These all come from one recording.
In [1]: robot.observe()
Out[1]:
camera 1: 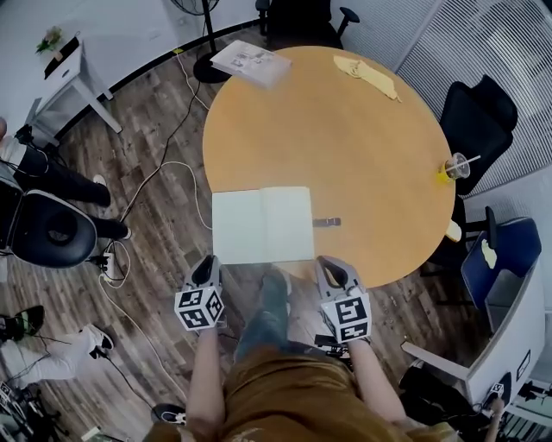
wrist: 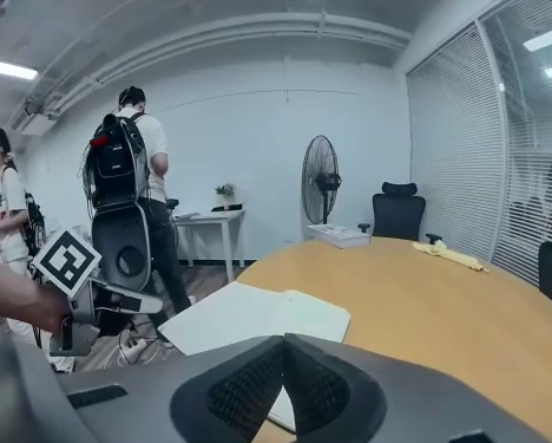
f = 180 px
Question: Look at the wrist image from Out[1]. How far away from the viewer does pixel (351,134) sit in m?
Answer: 1.87

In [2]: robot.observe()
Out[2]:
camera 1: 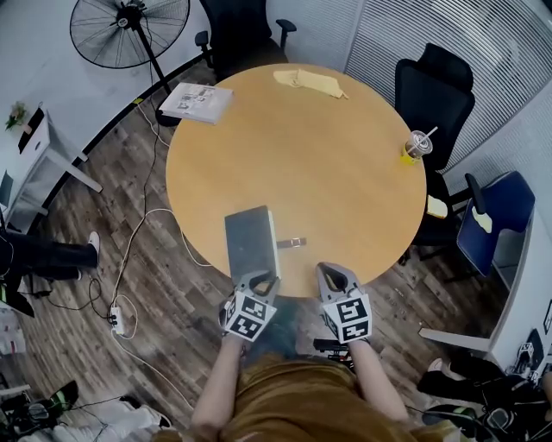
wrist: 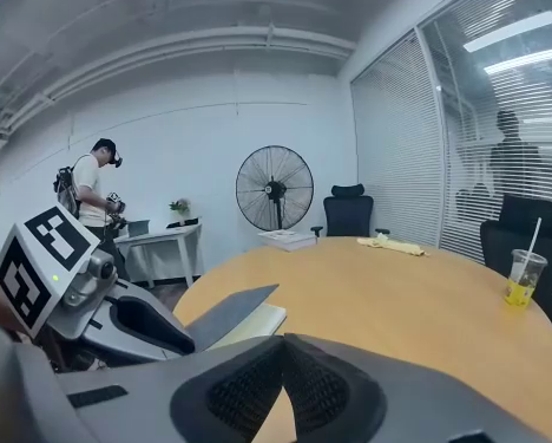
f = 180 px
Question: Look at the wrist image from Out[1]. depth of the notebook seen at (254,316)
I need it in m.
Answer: 0.28

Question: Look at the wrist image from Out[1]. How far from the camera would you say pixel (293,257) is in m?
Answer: 0.58

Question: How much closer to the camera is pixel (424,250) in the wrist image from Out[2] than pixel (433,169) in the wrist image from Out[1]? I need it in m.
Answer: 0.73

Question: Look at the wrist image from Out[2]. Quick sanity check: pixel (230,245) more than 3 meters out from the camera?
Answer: No.

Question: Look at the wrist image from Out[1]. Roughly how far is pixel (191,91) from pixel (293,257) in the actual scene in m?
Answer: 2.51

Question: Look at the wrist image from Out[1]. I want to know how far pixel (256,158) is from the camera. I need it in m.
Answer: 2.04

